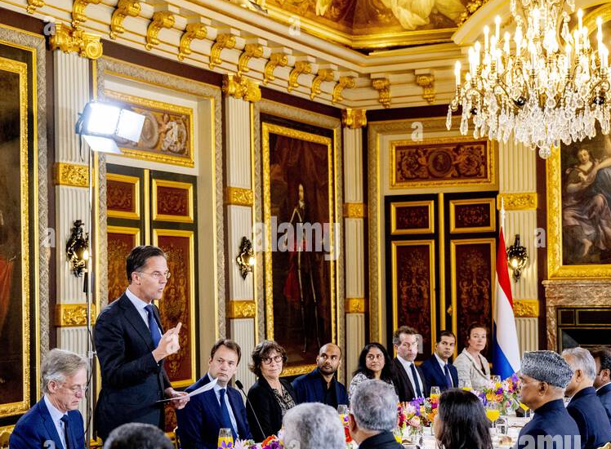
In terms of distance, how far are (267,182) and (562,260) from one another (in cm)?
393

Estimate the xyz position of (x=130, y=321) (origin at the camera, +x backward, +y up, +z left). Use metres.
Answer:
(-6.24, -0.63, 1.13)

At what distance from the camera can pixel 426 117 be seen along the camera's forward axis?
45.4 ft

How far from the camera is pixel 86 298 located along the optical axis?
9127 mm

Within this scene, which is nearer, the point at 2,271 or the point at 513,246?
the point at 2,271

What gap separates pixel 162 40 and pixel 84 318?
3226 millimetres

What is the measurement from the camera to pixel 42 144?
8.85 meters

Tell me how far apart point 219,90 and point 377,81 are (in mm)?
3179

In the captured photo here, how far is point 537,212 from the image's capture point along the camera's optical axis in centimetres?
1271

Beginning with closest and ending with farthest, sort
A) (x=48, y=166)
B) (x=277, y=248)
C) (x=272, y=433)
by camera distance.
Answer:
(x=272, y=433), (x=48, y=166), (x=277, y=248)

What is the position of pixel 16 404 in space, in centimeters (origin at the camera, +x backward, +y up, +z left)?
(-838, -157, 252)

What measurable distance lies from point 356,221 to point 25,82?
6.24 metres

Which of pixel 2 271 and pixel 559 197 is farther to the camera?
pixel 559 197

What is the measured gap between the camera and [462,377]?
1051 centimetres

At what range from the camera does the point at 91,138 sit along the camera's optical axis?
327 inches

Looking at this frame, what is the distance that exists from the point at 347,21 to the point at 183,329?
5.45 metres

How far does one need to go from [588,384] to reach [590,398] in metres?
0.24

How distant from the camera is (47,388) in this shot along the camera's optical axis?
535 cm

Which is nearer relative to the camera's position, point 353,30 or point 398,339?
point 398,339

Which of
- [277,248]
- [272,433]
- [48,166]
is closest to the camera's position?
[272,433]

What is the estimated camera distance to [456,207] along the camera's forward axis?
44.7 ft

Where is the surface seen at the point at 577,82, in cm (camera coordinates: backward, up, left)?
(-898, 129, -249)

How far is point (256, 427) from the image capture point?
7454 millimetres
